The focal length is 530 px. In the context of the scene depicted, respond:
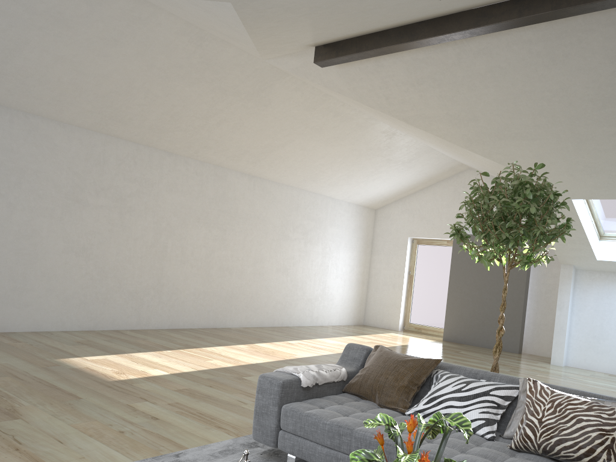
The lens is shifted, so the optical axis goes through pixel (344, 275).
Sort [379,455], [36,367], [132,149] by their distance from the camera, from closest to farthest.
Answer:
[379,455] → [36,367] → [132,149]

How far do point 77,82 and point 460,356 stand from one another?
6783 mm

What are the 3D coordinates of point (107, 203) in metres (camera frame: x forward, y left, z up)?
(7.61, 3.38, 1.02)

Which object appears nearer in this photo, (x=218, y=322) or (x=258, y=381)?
(x=258, y=381)

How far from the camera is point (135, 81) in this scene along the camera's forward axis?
6.51 metres

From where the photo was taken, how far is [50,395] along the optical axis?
413 centimetres

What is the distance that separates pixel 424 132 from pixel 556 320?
4.23 meters

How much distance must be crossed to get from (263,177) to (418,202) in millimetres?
3876

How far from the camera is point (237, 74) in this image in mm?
6754

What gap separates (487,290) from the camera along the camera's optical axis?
10.6 meters

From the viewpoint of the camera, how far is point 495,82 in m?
5.62

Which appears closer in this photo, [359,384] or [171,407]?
[359,384]

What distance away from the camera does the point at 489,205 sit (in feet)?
10.8

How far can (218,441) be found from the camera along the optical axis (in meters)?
3.49

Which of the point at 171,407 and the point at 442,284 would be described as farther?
the point at 442,284

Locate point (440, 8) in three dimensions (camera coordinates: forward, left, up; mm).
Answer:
(4551, -816, 2272)

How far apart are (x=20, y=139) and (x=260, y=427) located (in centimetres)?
565

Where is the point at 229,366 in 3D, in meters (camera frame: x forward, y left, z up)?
(6.01, 1.30, -1.03)

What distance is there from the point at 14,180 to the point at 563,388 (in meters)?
6.73

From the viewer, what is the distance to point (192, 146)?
8260 mm

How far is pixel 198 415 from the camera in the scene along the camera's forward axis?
4.00 meters

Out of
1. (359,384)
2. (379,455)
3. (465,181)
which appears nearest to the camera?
(379,455)

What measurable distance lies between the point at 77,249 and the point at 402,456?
7.11 metres
